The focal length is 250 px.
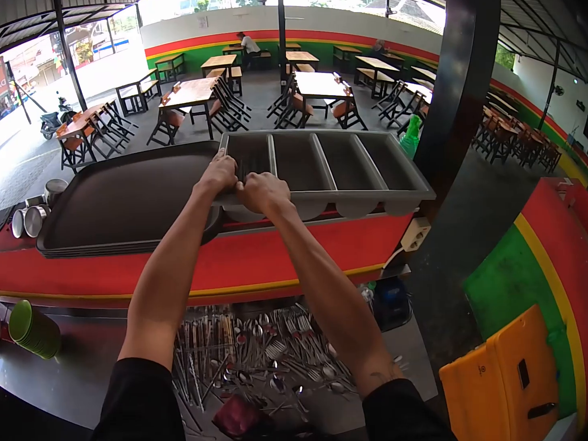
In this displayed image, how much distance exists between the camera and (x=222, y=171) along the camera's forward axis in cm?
44.0

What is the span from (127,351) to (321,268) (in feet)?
0.889

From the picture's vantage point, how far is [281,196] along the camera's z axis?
409mm

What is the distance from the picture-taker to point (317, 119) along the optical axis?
12.241ft

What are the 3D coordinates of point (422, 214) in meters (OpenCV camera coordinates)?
(0.368, -0.018, 0.635)

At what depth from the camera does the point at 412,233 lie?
0.657 meters

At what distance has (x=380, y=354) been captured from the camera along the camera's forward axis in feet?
0.881

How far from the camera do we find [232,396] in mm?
582

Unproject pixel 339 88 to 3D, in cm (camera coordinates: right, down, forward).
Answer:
(66.9, -181.6, 304.1)

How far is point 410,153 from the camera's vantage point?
0.655m

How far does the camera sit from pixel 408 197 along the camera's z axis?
0.505 metres

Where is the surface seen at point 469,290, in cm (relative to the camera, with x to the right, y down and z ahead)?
(170.1, 64.1, 185.3)

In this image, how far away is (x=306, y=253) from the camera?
1.156 feet
